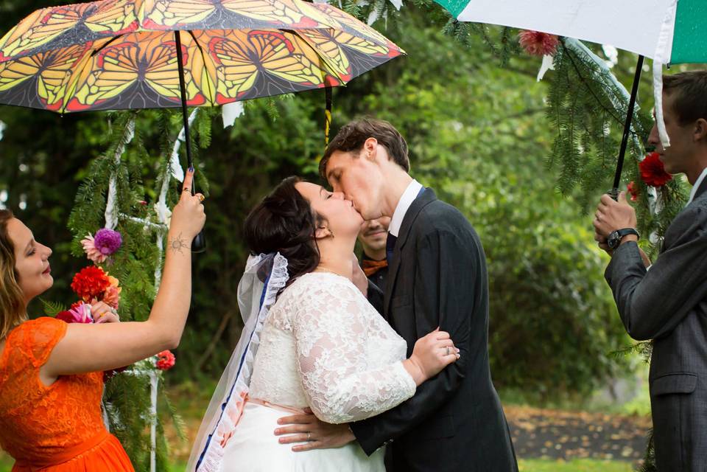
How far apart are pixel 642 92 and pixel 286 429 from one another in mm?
6978

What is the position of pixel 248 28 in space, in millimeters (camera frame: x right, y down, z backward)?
(-285, -563, -2049)

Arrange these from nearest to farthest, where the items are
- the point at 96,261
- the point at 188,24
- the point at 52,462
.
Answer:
the point at 188,24, the point at 52,462, the point at 96,261

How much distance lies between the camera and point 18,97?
2.83 m

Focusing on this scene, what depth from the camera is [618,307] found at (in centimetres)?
234

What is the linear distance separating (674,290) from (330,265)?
1.07m

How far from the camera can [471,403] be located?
95.5 inches

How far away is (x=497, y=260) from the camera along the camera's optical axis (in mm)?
9875

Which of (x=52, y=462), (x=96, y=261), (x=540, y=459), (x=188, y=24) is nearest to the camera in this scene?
(x=188, y=24)

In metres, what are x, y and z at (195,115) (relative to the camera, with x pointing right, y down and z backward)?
(-0.78, -0.60, -3.75)

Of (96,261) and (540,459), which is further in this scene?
(540,459)

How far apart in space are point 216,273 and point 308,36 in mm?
6809

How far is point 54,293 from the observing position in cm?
919

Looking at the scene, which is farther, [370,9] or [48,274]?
[370,9]

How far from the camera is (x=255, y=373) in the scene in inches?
97.3

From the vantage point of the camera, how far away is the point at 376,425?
7.72ft

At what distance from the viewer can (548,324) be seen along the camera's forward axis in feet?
34.1

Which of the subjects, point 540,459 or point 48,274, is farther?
point 540,459

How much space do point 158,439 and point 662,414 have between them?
7.92 feet

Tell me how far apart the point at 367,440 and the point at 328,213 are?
0.76 metres

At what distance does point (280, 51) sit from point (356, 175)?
73 cm

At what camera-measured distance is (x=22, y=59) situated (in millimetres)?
2830

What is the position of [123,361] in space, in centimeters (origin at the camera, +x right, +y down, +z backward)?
(-69, 38, -228)
